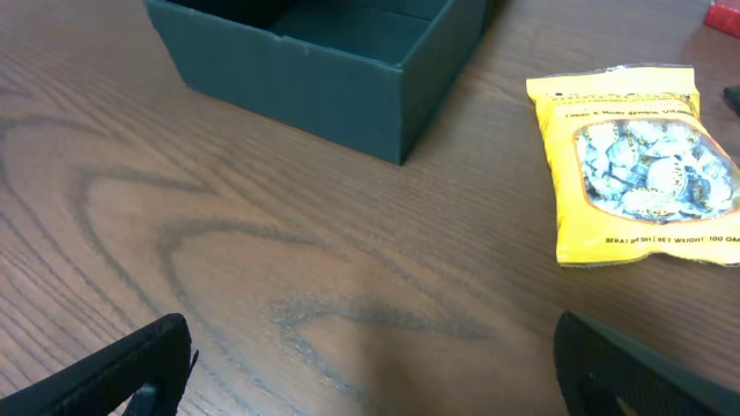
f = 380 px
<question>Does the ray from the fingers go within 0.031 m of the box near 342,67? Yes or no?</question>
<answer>No.</answer>
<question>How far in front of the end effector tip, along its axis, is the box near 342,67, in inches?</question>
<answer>5.9</answer>
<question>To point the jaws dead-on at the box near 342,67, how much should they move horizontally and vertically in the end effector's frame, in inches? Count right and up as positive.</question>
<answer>[-0.6, 2.2]</answer>
